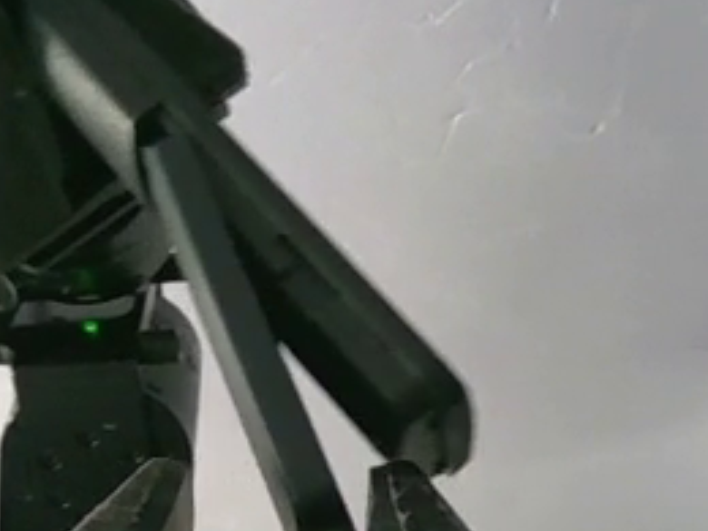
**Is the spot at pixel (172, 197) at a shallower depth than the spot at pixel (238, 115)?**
Yep.

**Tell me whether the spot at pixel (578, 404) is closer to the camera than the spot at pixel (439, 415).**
Nope.

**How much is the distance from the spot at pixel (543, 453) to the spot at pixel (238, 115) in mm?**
294 millimeters.

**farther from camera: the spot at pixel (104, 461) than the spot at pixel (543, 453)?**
Nope.

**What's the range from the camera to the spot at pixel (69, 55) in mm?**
161 millimeters.

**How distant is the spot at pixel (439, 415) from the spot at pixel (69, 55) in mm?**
71 millimeters.

